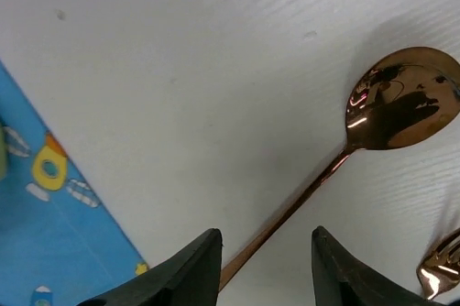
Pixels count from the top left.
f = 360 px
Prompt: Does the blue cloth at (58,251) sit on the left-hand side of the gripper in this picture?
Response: Yep.

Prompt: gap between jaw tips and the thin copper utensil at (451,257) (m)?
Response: 0.108 m.

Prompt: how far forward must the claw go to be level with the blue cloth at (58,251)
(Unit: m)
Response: 0.039 m.

